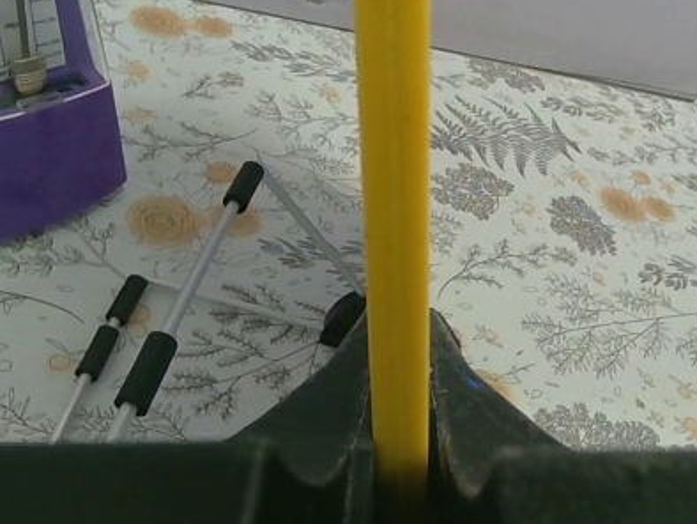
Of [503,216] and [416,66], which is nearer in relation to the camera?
[416,66]

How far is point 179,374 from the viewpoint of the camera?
34.0cm

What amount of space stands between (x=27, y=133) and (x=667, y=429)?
384 millimetres

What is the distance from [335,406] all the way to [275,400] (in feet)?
0.858

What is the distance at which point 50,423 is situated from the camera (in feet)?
1.012

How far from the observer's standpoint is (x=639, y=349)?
1.451 ft

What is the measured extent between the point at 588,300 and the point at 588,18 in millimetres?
344

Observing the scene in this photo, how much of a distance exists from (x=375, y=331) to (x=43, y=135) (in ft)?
1.023

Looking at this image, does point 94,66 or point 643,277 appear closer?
point 94,66

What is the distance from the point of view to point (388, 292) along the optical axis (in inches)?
2.83

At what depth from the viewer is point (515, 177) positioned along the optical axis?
1.729 ft

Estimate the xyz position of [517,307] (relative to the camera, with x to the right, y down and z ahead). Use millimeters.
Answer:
(108, 29, 436)

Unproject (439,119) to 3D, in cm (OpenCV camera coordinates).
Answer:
(7.3, -11.4, 54.9)

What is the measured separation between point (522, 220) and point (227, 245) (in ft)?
0.714

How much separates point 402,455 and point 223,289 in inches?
12.07

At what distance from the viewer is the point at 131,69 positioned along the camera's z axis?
478mm

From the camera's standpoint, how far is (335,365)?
0.353 feet

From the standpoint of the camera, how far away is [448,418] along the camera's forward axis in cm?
8.7

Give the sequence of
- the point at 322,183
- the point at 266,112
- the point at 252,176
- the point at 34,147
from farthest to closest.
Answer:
the point at 266,112 → the point at 322,183 → the point at 252,176 → the point at 34,147

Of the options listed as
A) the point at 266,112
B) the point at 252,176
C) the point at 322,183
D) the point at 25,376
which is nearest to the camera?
the point at 25,376

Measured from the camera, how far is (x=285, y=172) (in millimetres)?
456

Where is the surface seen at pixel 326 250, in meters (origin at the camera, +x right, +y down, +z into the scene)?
(-0.012, -0.007, 0.418)
